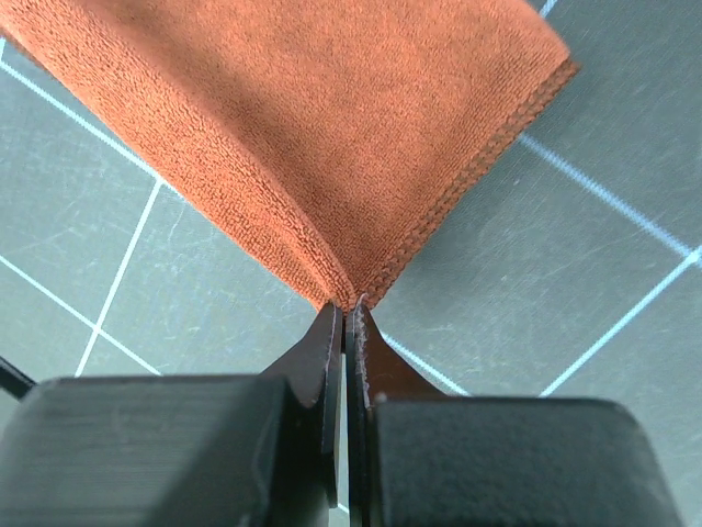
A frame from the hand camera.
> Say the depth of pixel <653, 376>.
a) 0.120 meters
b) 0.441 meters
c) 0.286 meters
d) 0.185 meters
d) 0.185 meters
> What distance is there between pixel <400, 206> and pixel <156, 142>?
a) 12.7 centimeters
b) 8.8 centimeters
b) 8.8 centimeters
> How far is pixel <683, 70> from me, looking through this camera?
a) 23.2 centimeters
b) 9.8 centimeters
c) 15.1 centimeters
c) 15.1 centimeters
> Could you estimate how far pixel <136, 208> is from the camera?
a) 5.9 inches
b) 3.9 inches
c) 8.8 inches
c) 8.8 inches
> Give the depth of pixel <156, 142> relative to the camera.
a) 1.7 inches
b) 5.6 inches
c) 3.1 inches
b) 5.6 inches
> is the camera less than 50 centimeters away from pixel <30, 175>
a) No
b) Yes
b) Yes
